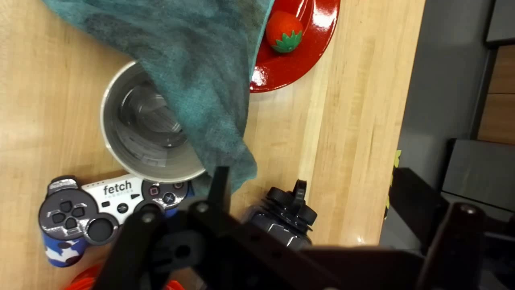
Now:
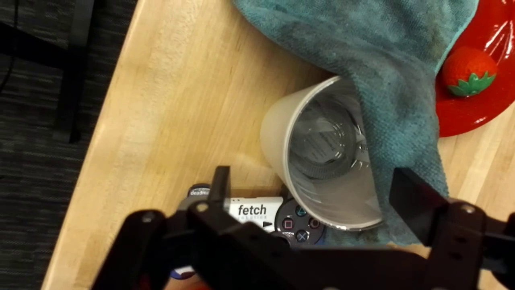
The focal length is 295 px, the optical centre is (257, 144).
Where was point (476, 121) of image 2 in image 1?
[300, 72]
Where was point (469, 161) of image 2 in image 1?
[307, 104]
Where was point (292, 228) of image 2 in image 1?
[158, 194]
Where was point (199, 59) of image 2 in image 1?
[27, 58]
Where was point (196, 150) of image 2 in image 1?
[52, 146]
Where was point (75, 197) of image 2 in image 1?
out of view
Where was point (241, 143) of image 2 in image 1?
[98, 131]
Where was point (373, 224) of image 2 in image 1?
[200, 173]
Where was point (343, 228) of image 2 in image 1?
[176, 181]
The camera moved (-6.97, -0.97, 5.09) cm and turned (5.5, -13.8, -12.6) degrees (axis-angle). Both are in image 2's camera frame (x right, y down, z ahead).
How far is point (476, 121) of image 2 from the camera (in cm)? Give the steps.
Match in image 1: (300, 72)
Lens distortion: small
Without the rotation = (300, 72) rotated by (-5.5, 13.8, 12.6) degrees = (388, 117)
Shift in x = 388 - 476 = -88 px
Pixels from centre = 388 - 257 = 131 px
Depth = (focal length × move right - pixels from centre × move ahead) / shift = (295 × (-6.97) - 131 × 5.09) / (-88) = (-2056.15 - 666.79) / (-88) = -2722.94 / (-88) = 30.9 cm
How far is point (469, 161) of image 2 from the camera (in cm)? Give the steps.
Match in image 1: (307, 104)
Lens distortion: small
Without the rotation = (307, 104) rotated by (-5.5, 13.8, 12.6) degrees = (389, 151)
Shift in x = 389 - 469 = -80 px
Pixels from centre = 389 - 257 = 132 px
Depth = (focal length × move right - pixels from centre × move ahead) / shift = (295 × (-6.97) - 132 × 5.09) / (-80) = (-2056.15 - 671.88) / (-80) = -2728.03 / (-80) = 34.1 cm
